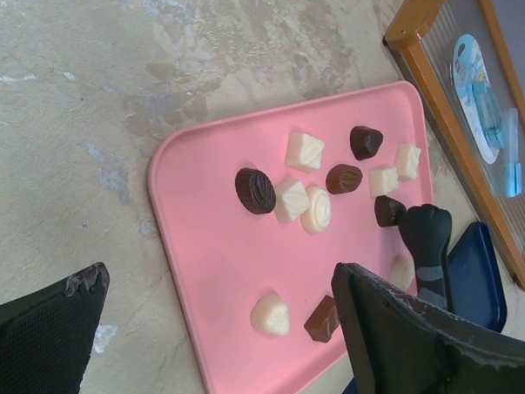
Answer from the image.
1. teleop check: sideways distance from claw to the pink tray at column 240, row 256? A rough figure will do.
Right by 3 mm.
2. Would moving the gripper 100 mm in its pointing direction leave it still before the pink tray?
No.
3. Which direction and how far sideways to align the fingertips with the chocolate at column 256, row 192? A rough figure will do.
Right by 14 mm.
